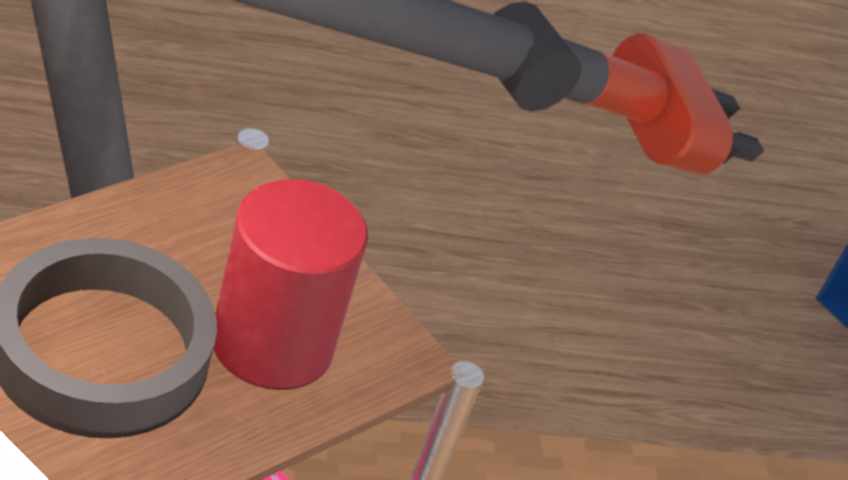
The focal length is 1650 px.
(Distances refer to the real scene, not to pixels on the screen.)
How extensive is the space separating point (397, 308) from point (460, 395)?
5.4cm

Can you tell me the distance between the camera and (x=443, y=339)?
253.3 cm

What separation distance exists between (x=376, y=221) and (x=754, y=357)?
649mm

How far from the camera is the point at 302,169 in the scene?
8.959 ft

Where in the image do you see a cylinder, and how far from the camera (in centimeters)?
[288, 283], 69.3 centimeters

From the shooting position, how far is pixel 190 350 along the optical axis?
2.344 ft

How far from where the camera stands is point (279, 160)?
8.967ft

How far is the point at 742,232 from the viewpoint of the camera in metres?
2.886

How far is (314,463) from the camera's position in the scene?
58.43 inches

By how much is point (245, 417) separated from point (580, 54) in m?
0.607

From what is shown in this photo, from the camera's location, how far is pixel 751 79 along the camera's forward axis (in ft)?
10.578

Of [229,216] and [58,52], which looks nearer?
[229,216]

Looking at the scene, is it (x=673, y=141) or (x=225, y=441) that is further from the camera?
(x=673, y=141)

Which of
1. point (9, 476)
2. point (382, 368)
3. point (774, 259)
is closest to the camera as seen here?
point (9, 476)

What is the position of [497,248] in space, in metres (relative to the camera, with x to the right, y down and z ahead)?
(0.120, 0.014, 2.707)

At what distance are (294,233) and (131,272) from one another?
0.308ft

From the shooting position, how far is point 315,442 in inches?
28.58

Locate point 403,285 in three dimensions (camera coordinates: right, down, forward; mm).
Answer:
(-32, 71, 2595)
